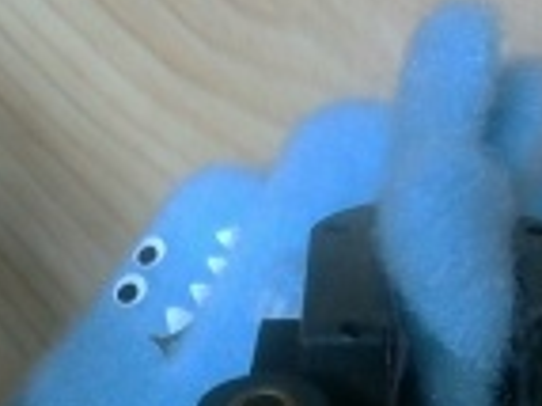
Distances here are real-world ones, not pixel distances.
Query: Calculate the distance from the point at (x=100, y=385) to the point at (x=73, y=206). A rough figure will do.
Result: Approximately 6 cm.
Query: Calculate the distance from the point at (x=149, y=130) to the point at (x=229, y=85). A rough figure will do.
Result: Approximately 2 cm.
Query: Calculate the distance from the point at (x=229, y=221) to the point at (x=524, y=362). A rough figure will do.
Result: Approximately 5 cm.
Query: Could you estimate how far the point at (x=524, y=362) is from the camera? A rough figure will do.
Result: 7 cm from the camera.
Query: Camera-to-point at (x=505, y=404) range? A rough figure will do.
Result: Roughly 8 cm.
